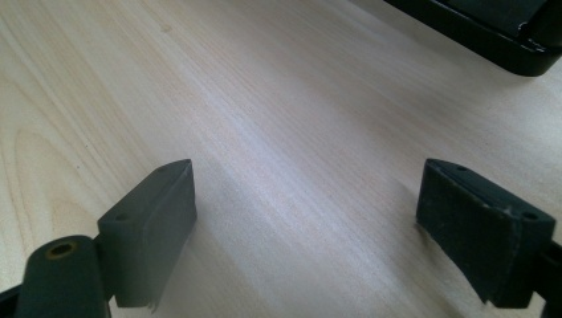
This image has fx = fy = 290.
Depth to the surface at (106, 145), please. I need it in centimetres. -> The camera is 11.8 centimetres from the surface at (106, 145).
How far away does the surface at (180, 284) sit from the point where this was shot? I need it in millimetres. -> 92 millimetres, roughly.
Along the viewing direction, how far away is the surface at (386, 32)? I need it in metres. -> That's 0.149 metres.
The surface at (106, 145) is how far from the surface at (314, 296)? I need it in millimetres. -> Estimated: 100 millimetres.
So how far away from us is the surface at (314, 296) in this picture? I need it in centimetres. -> I'd estimate 9.0 centimetres.
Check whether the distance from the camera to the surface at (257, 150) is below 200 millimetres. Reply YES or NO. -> YES.
